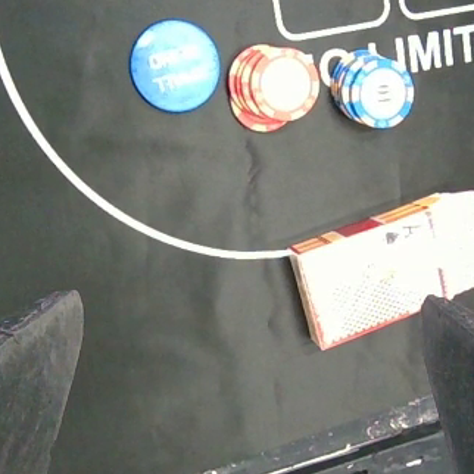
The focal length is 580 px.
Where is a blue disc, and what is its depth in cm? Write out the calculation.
Position in the image: (175, 65)
Edge pixels: (175, 19), (175, 112)
Size in the image = 112 − 19 = 93 px
Physical size ≈ 4.9 cm
Distance from the camera = focal length × physical size / size in the image = 580 × 4.9 / 93 = 30.6 cm
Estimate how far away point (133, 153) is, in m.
0.323
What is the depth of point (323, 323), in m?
0.353
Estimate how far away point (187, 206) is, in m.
0.338
